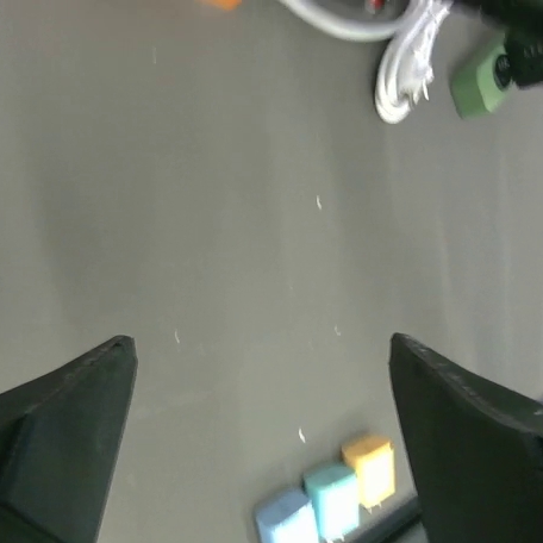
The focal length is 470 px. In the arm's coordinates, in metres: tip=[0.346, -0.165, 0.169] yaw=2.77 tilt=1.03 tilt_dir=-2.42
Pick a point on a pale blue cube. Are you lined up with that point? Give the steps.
Pale blue cube: at (287, 526)
Where the gripper would land, going straight down: (106, 318)
Gap right in the image: about 0.125 m
Gap up in the image: about -0.156 m
Image right, in the arm's axes = (cos(yaw), sin(yaw)) = (cos(2.77), sin(2.77)) = (-0.932, 0.363)
Image up, in the arm's axes = (-sin(yaw), cos(yaw)) = (-0.363, -0.932)
Move = gap right * image right + gap up * image up = 0.125 * (-0.932, 0.363) + (-0.156) * (-0.363, -0.932) = (-0.060, 0.191) m
Target = tip + move = (0.346, -0.165) + (-0.060, 0.191) = (0.286, 0.026) m
Length of the move = sqrt((-0.060)^2 + 0.191^2) = 0.200 m
Lined up (within 0.02 m)? 0.200 >= 0.02, so no
